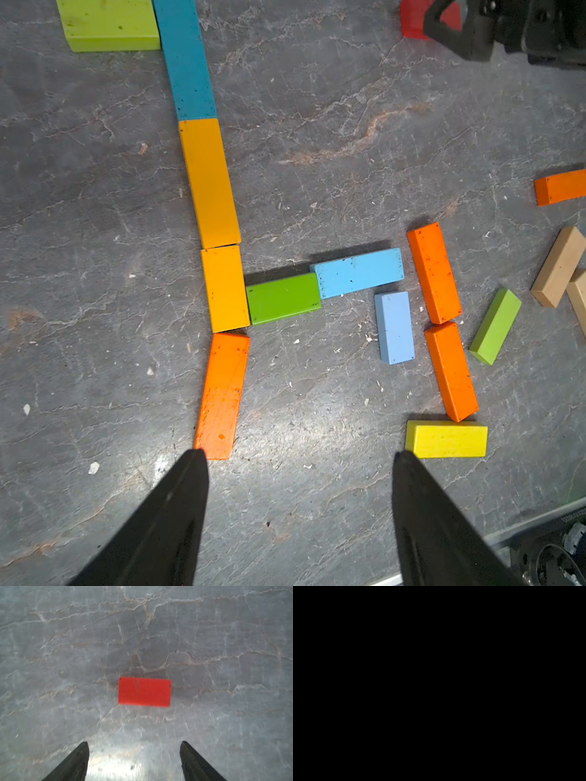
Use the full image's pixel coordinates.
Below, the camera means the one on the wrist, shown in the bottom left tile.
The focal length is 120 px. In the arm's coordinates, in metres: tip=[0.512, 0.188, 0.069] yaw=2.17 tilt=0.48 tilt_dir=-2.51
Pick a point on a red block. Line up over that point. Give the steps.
Red block: pixel (144, 691)
Spot straight below the gripper: (136, 728)
Error right in the picture ~ 0.010 m
Error up in the picture ~ 0.045 m
Picture right, in the arm's axes = (cos(yaw), sin(yaw)) = (cos(2.17), sin(2.17)) = (-0.564, 0.826)
Picture up, in the arm's axes = (-sin(yaw), cos(yaw)) = (-0.826, -0.564)
Move = error right * picture right + error up * picture up = 0.010 * (-0.564, 0.826) + 0.045 * (-0.826, -0.564) = (-0.043, -0.017) m
New position = tip + move = (0.512, 0.188) + (-0.043, -0.017) = (0.469, 0.171) m
Distance to move = sqrt((-0.043)**2 + (-0.017)**2) = 0.046 m
Already lined up (within 0.02 m)? 0.046 >= 0.02, so no
